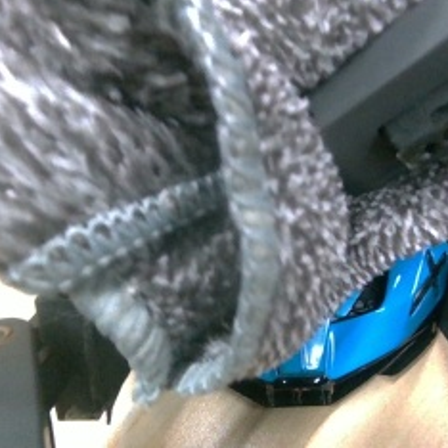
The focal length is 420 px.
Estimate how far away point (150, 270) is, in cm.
4.3
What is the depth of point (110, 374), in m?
0.075
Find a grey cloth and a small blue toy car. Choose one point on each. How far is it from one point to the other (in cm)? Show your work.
Grey cloth: at (83, 138), depth ≈ 3.9 cm
Small blue toy car: at (378, 332), depth ≈ 8.6 cm
Difference in the image plane ≈ 5.2 cm
Depth difference = 8.6 - 3.9 = 4.7 cm
Straight-line distance = √(difference in the image plane² + depth difference²) = √(5.2² + 4.7²) = 7.0 cm
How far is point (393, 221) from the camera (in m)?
0.066
